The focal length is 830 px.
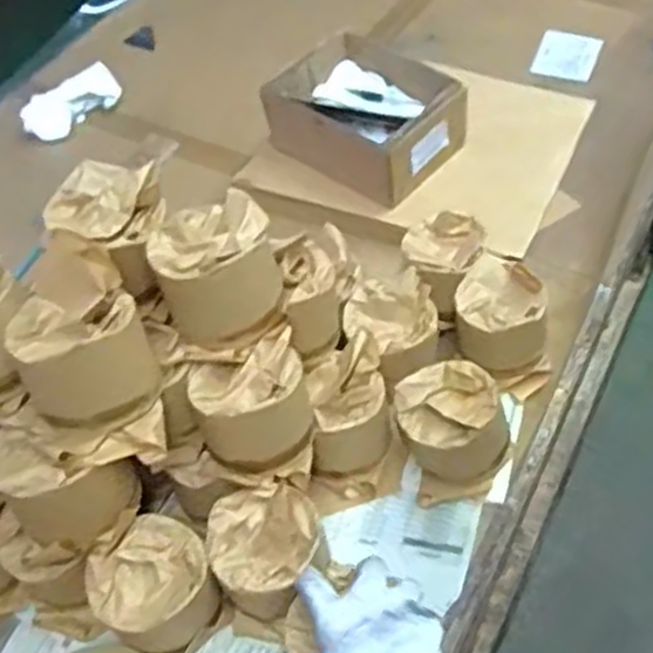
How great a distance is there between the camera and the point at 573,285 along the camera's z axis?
36.55 inches

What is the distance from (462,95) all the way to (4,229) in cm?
63.6

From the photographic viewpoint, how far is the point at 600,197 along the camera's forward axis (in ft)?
3.353

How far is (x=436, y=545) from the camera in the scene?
770mm

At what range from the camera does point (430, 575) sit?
2.471 feet

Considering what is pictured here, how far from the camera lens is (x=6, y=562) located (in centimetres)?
72.7

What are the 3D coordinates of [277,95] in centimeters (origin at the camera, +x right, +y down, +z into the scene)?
(-5.7, -28.6, 105.6)

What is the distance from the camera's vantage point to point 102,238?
2.362 feet

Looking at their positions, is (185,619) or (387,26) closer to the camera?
(185,619)

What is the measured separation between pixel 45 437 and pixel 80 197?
0.666 feet

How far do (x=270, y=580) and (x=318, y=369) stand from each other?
0.669 feet

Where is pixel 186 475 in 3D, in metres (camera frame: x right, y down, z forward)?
(-0.121, 0.133, 0.763)

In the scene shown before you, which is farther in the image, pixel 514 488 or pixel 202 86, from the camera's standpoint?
pixel 202 86

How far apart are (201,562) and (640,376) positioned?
155.6cm

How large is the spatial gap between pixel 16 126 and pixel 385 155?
21.51 inches

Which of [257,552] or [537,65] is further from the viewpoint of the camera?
[537,65]

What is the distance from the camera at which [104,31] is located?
1370 mm

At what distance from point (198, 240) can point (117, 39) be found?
79.4 centimetres

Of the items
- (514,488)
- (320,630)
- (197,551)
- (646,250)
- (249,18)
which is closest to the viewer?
(320,630)

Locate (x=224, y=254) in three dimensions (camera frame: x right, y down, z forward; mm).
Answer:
(-78, -56, 680)

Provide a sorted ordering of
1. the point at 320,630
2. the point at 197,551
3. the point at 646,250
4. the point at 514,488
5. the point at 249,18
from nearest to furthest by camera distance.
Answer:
the point at 320,630 < the point at 197,551 < the point at 514,488 < the point at 646,250 < the point at 249,18

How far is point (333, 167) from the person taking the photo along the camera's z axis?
3.286ft

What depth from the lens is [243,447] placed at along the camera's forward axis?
74.4 centimetres
